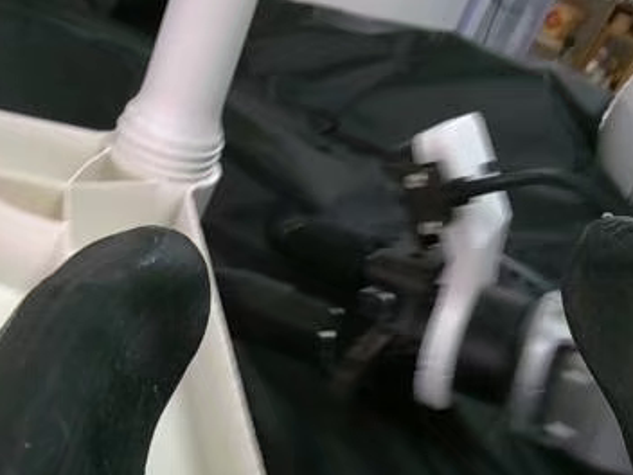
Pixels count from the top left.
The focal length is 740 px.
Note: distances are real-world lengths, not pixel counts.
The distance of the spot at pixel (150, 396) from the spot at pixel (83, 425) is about 19 mm.
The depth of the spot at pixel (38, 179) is 285 mm.
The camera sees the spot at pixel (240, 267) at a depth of 361 mm.
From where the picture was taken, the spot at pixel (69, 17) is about 508 mm away.
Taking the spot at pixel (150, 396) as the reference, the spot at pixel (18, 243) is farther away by 190 mm.
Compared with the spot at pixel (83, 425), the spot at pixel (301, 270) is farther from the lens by 309 mm.
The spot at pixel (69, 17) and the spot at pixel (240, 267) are 261 mm apart.
